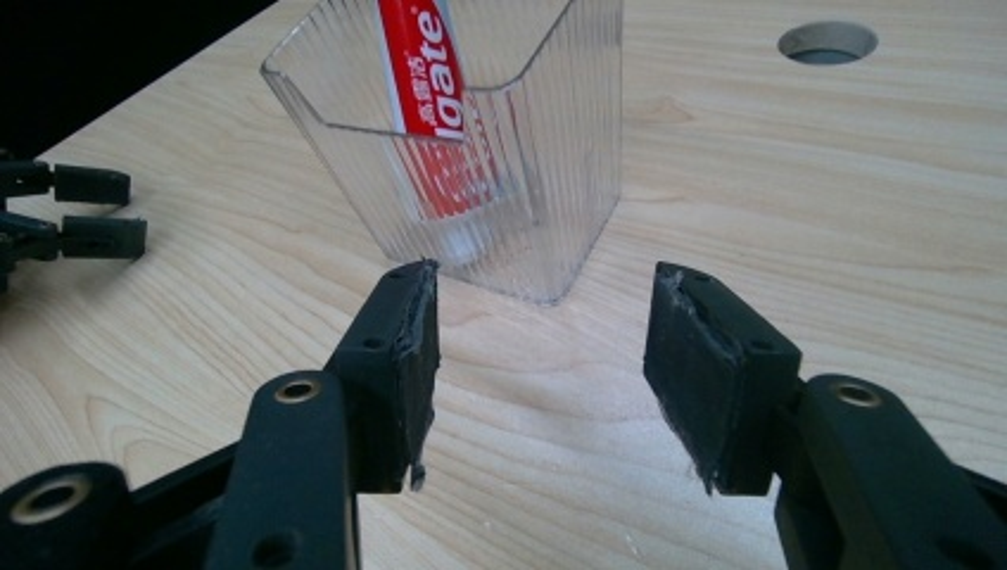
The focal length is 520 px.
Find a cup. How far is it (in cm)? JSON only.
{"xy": [490, 203], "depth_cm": 17.9}
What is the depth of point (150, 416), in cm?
23.4
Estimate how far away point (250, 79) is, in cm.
44.9
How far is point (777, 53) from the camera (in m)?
0.30
